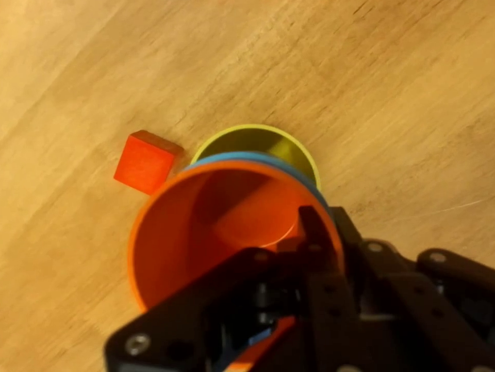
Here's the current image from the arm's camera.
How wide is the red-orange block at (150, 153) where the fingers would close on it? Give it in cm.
I'd put it at 3.7 centimetres.
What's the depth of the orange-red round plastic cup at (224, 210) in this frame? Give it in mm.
224 millimetres from the camera.
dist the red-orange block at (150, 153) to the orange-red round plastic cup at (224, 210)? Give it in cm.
8.4 centimetres
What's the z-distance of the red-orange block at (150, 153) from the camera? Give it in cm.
Somewhere near 27.3 centimetres.
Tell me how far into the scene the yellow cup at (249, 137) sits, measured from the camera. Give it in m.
I'd estimate 0.276 metres.
